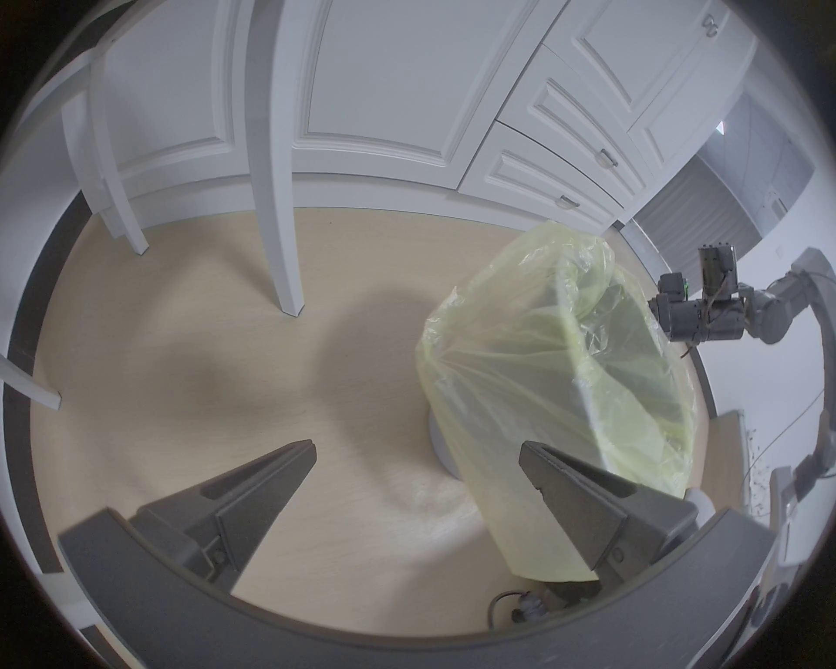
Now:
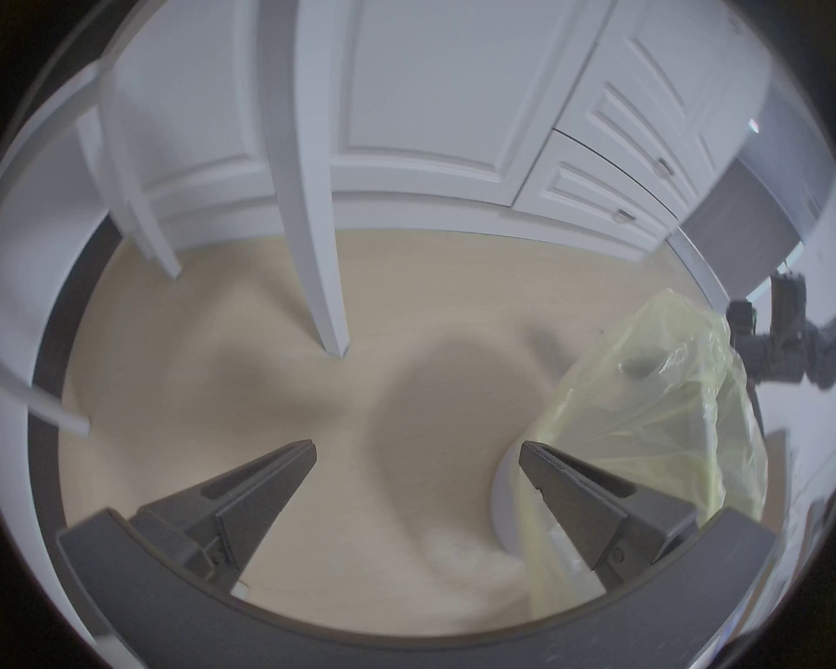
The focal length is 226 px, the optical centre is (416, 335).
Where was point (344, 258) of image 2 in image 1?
[300, 233]
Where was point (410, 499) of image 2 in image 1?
[359, 439]
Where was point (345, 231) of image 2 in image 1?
[301, 209]
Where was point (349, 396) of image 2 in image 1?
[303, 349]
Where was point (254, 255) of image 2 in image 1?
[218, 230]
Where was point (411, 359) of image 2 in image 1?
[359, 319]
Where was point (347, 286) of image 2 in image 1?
[303, 257]
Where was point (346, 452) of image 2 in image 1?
[301, 398]
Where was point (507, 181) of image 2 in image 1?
[452, 166]
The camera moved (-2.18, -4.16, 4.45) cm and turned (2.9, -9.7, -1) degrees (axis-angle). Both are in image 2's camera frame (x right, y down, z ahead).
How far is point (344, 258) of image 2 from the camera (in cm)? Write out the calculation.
In image 1: (300, 233)
Lens distortion: too large to triangulate
Depth by eye ≈ 36.9 cm
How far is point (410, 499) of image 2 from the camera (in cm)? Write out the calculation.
In image 1: (359, 439)
Lens distortion: too large to triangulate
Depth by eye ≈ 21.8 cm
